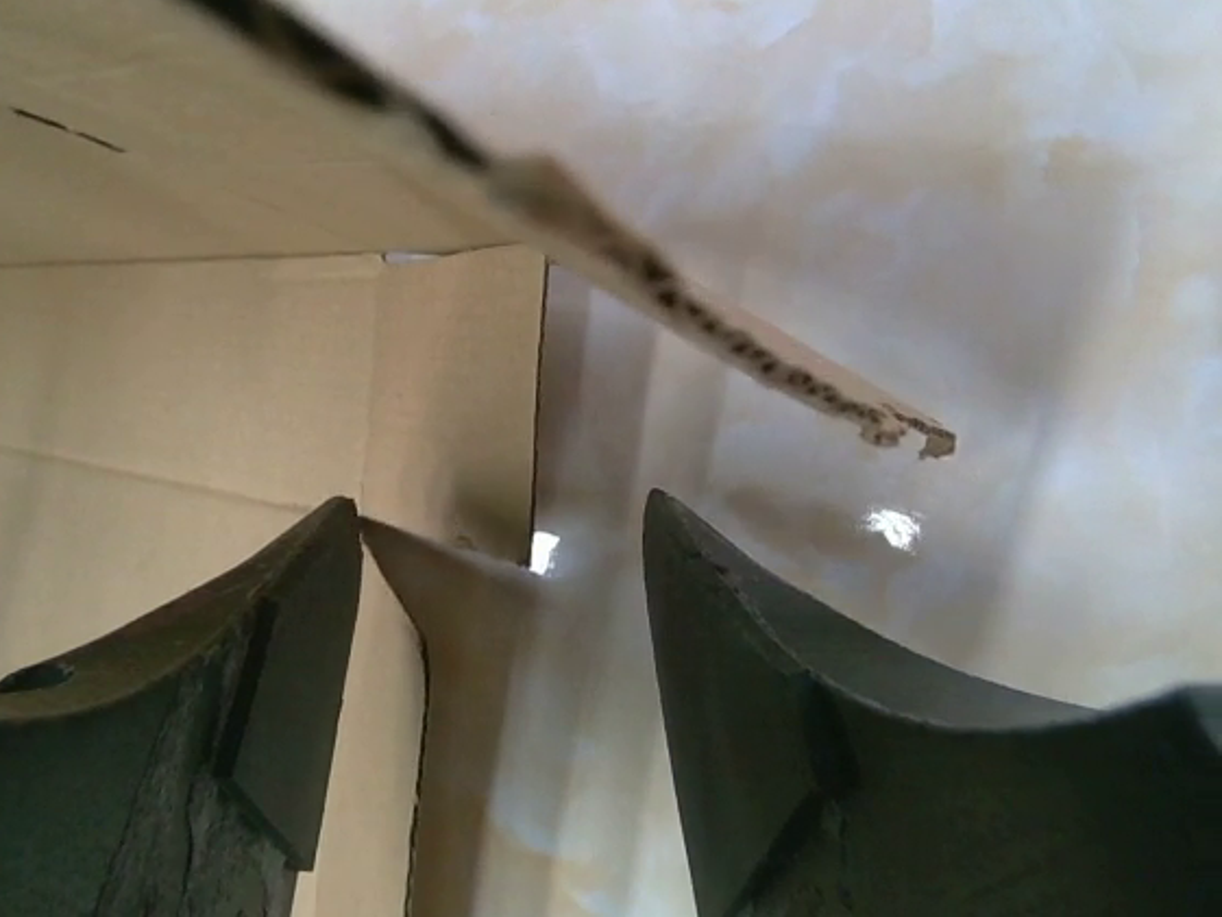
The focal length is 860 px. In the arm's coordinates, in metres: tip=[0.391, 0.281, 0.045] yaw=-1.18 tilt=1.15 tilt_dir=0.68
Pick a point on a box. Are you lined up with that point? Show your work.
Box: pixel (160, 334)
Where the gripper would land if lowered straight down: (530, 520)
Offset right in the picture ~ -0.119 m
Offset up in the picture ~ 0.053 m
Picture right, in the arm's axes = (cos(yaw), sin(yaw)) = (cos(-1.18), sin(-1.18)) = (0.381, -0.925)
Picture up, in the arm's axes = (-sin(yaw), cos(yaw)) = (0.925, 0.381)
Move = offset right * picture right + offset up * picture up = -0.119 * (0.381, -0.925) + 0.053 * (0.925, 0.381) = (0.004, 0.130) m
Goal = tip + move = (0.391, 0.281) + (0.004, 0.130) = (0.395, 0.411) m
Distance to move = sqrt(0.004**2 + 0.130**2) = 0.130 m
Lined up (within 0.02 m)? 0.130 >= 0.02, so no
